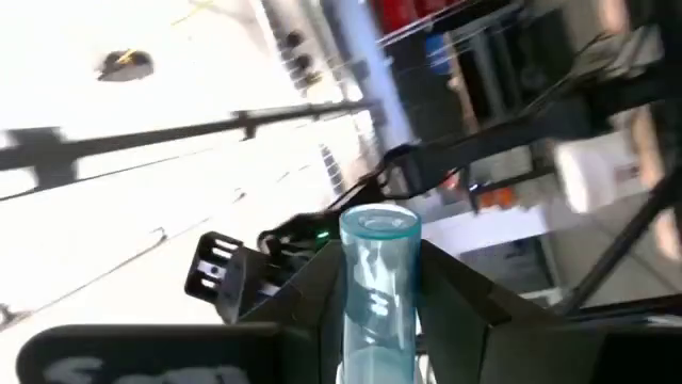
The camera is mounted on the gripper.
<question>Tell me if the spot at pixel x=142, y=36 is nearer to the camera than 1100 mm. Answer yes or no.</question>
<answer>No.</answer>
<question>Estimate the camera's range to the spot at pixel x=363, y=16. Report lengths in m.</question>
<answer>4.288</answer>
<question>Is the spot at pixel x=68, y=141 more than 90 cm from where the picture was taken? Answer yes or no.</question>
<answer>Yes.</answer>
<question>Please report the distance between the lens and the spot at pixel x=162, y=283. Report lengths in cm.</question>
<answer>217.4</answer>
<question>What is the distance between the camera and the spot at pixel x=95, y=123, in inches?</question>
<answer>88.2</answer>
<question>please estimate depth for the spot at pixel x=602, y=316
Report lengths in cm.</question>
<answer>58.1</answer>
